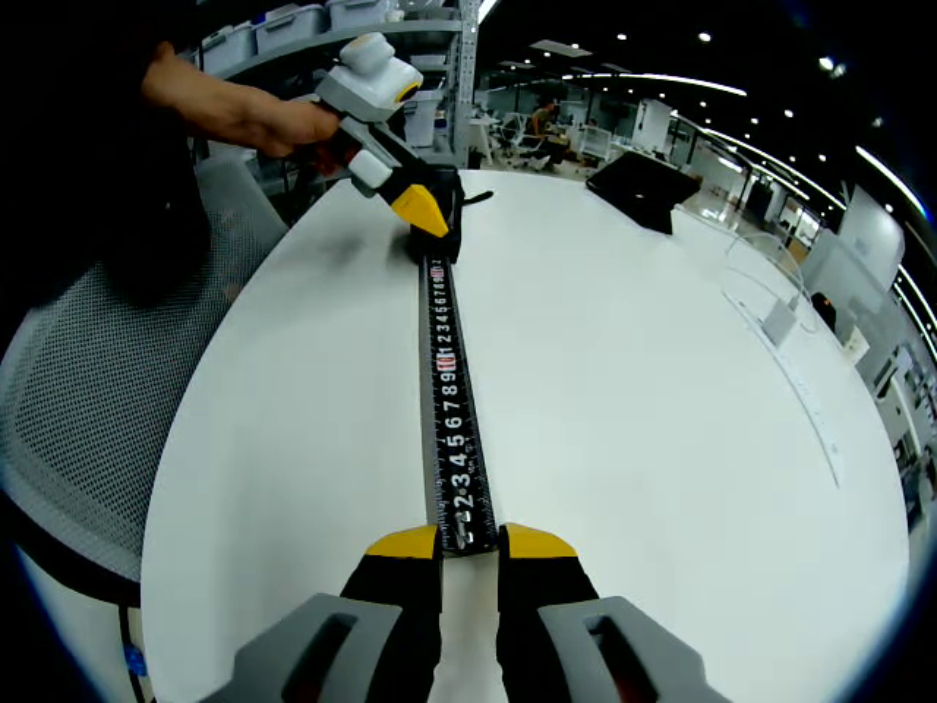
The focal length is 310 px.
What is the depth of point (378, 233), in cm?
31.4
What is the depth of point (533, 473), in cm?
14.9
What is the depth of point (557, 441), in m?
0.161
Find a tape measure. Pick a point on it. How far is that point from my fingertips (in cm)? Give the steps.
Where the fingertips would meet: pixel (481, 514), depth: about 12.5 cm
Tape measure: pixel (466, 523), depth: about 11.3 cm
Forward = object depth - fingertip depth = 11.3 - 12.5 = -1.2 cm
Right of the fingertips: about -0.6 cm
Down from the fingertips: about -0.2 cm
Distance = sqrt(forward^2 + right^2 + down^2) = sqrt((-1.2)^2 + (-0.6)^2 + (-0.2)^2) = 1.4 cm
